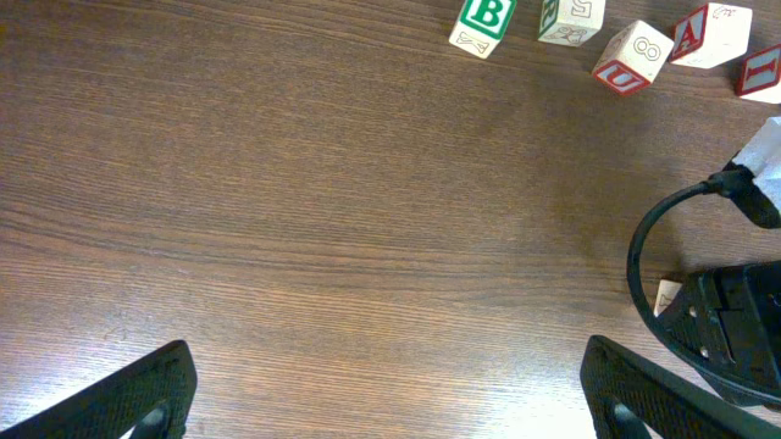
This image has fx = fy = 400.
so is the top block at column 712, row 32 left of the tool tip or what
Answer yes or no.
No.
How far forward along the gripper's pointing direction does the top block at column 712, row 32 sit relative to the gripper's fingertips, in cm? Number only.
21.7
Teleop check: in the wrist view, should I jog up or down to line up with the top block at column 712, row 32, and how far, in cm?
up: 7.0
